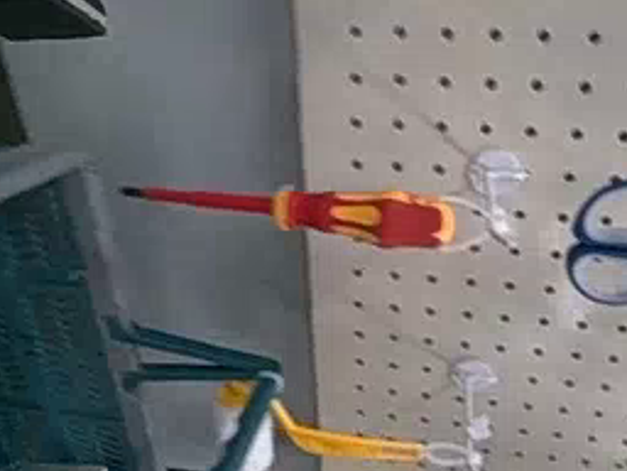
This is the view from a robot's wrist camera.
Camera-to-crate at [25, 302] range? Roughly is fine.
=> It's roughly 396 millimeters from the lens.
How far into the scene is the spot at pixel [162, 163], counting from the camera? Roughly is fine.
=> 465 millimeters, roughly.
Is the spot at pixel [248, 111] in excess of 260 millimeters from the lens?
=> yes
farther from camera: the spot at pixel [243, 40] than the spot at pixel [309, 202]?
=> yes
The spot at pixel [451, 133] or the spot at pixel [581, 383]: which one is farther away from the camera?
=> The farther one is the spot at pixel [581, 383].
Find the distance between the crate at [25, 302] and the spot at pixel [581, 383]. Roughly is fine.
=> 423 millimeters
